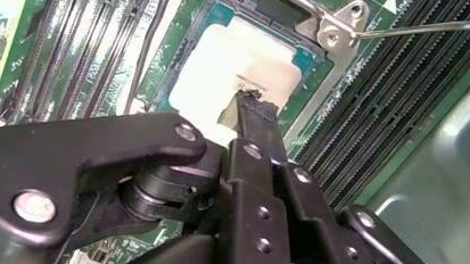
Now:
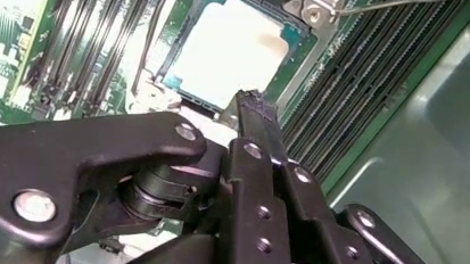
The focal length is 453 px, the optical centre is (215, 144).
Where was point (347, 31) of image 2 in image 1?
[368, 55]
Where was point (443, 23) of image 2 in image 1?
out of view
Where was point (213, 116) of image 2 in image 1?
hidden
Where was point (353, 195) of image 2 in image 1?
hidden
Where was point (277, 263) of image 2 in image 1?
on the gripper
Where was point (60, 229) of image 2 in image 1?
on the gripper
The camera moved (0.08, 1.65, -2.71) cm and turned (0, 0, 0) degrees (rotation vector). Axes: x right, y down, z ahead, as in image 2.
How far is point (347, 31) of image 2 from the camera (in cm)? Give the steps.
In image 1: (368, 55)
Lens distortion: small
With the camera's turn undone = (368, 55) rotated by (0, 0, 0) degrees = (368, 55)
Shift in y = 55 − 31 = 24 px
Pixels from centre = 55 − 144 = -89 px
Depth = (focal length × move down − pixels from centre × move ahead) ÷ shift = (453 × 1.65 − (-89) × (-2.71)) ÷ 24 = (747.45 − 241.19) ÷ 24 = 506.26 ÷ 24 = 21.1 cm
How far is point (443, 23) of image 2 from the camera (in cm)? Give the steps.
In image 1: out of view, so can't triangulate
Estimated depth ≈ 20.4 cm
